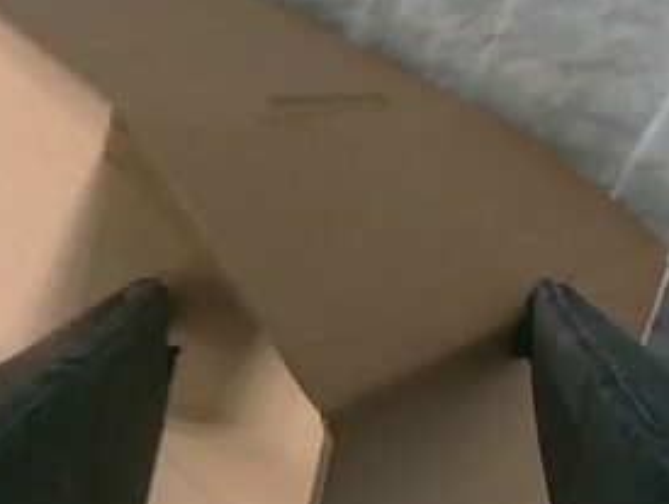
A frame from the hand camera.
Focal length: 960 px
**which one closer to camera, pixel (x=558, y=132) or the box at (x=23, y=45)?**
the box at (x=23, y=45)

**From pixel (x=614, y=93), how far is pixel (x=113, y=446)?**
11.3 centimetres

**From this vantage point, how far off is pixel (x=164, y=322)?**
14.4 centimetres

**Could you work out the distance between pixel (x=558, y=132) and the box at (x=23, y=45)?**
10.2 centimetres

**Determine whether pixel (x=614, y=93) is located at a distance greater than 10 centimetres from the camera. Write 1 for yes and 0 for no.**
1

**Could you estimate how far pixel (x=113, y=446) is from the camera?**
12.3 centimetres

